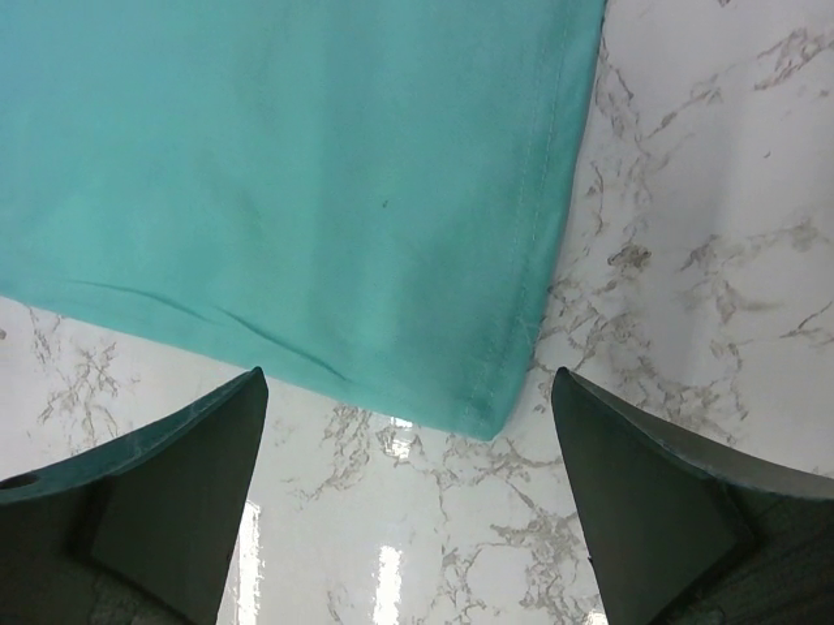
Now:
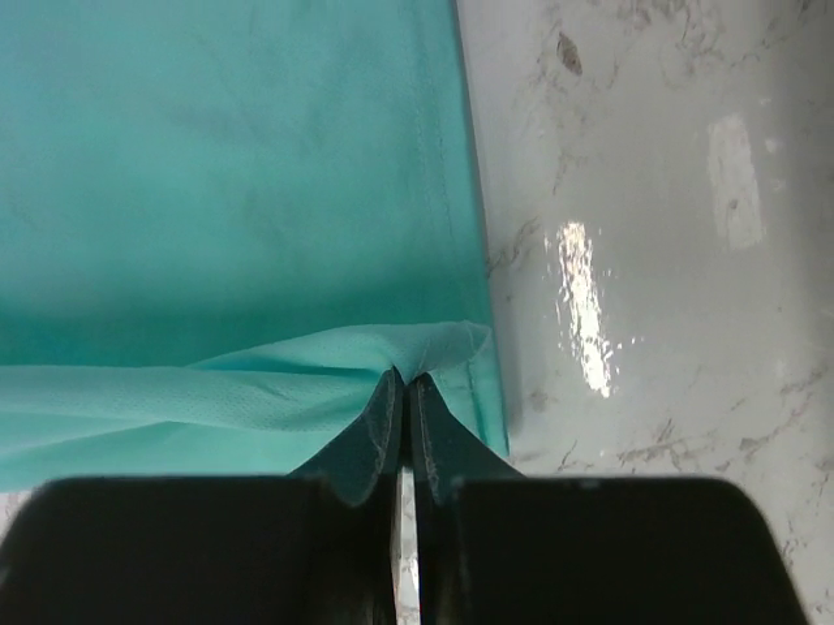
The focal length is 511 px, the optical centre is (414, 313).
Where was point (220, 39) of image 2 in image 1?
out of view
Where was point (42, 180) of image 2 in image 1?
out of view
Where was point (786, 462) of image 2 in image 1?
out of view
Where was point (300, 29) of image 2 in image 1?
out of view
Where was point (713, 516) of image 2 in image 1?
on the gripper
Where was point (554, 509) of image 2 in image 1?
on the gripper
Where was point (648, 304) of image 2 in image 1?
out of view
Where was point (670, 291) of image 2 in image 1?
out of view
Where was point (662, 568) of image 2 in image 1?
on the gripper
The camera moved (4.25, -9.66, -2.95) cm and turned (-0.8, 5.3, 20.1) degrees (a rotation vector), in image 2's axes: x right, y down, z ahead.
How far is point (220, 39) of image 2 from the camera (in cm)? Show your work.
Same point in image 1: out of view, so can't triangulate
Depth by eye: about 17.8 cm
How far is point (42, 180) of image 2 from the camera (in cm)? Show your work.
Same point in image 1: out of view, so can't triangulate
Depth by eye: about 20.6 cm
